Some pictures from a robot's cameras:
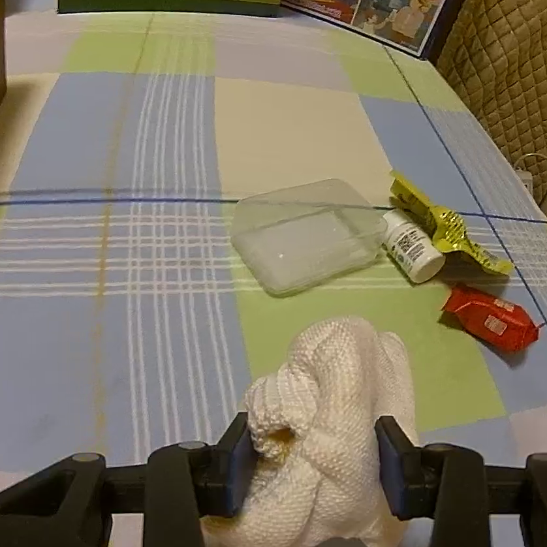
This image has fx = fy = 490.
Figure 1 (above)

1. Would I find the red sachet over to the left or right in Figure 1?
right
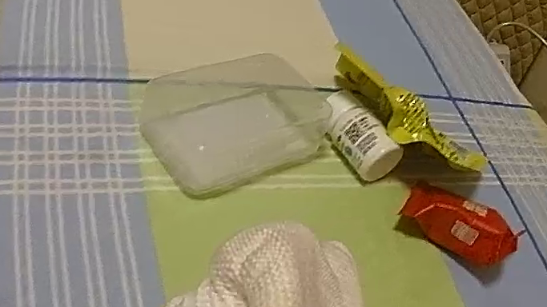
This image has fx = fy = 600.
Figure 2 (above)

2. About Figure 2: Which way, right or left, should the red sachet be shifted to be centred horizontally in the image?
left
